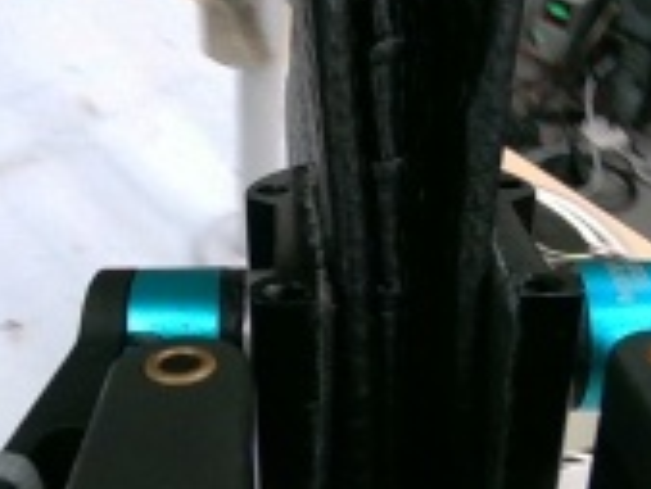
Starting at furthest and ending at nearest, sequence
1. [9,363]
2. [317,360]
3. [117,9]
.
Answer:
[117,9] > [9,363] > [317,360]

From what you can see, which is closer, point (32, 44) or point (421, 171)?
point (421, 171)

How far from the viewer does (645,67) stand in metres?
1.560

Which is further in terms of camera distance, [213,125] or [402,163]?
[213,125]

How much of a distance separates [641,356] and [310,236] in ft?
0.119

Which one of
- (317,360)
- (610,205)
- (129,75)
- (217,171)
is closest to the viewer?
(317,360)

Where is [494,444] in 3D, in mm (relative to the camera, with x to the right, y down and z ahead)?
(18, 22, 89)

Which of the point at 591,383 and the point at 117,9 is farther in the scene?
the point at 117,9

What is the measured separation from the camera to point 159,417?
0.231 ft

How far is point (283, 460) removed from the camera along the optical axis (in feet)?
0.295

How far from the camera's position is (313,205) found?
9.3 cm

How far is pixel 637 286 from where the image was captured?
0.301 feet

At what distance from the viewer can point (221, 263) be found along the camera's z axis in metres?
0.416

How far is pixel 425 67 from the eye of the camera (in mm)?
87

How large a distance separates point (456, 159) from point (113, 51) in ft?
1.711

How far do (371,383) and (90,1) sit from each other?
0.587 meters

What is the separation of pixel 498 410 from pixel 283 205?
3.4 cm

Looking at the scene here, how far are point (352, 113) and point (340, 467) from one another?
0.123 feet

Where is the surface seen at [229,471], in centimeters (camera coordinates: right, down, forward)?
(-0.7, 1.8, 6.4)

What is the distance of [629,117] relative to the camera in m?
1.626

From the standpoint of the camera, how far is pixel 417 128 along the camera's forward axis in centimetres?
8.8

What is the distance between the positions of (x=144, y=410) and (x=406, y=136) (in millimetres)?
39

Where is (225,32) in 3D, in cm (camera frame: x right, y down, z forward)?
(-3.9, -8.1, 32.5)
